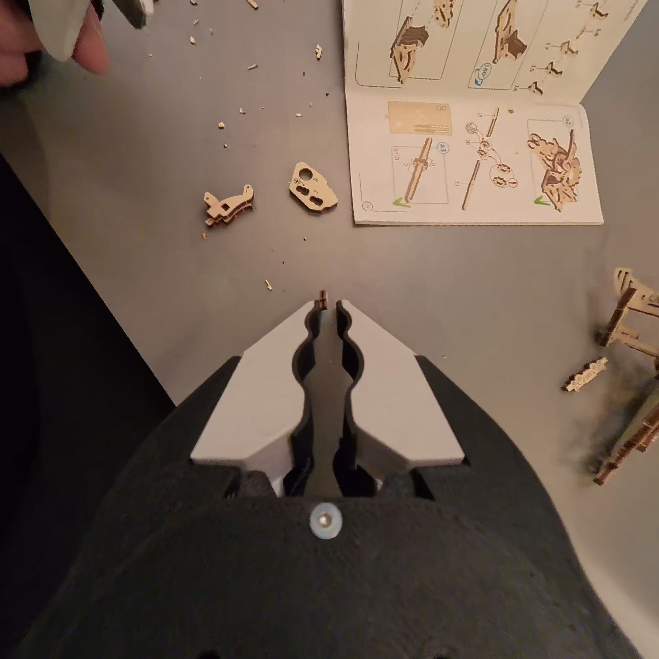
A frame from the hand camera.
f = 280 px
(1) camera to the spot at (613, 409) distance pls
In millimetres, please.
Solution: roughly 165mm
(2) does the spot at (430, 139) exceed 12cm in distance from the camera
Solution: yes
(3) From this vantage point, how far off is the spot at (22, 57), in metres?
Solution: roughly 0.136m
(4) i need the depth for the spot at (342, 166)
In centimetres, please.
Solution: roughly 16.9cm
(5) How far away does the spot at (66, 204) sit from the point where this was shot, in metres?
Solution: roughly 0.148m
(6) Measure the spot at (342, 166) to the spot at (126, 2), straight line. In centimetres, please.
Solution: roughly 11.3cm
